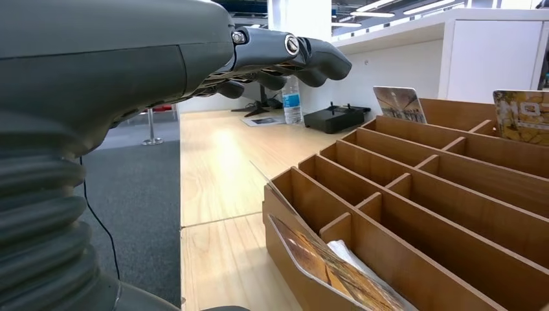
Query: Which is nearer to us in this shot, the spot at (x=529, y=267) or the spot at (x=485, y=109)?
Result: The spot at (x=529, y=267).
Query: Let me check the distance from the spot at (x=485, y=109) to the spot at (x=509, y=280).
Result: Somewhere around 129 mm.
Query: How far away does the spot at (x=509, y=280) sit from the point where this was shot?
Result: About 110 mm.
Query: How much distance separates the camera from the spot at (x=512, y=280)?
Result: Approximately 108 mm.
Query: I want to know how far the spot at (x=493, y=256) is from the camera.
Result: 113 mm.
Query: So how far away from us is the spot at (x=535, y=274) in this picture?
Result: The spot at (x=535, y=274) sits about 101 mm away.
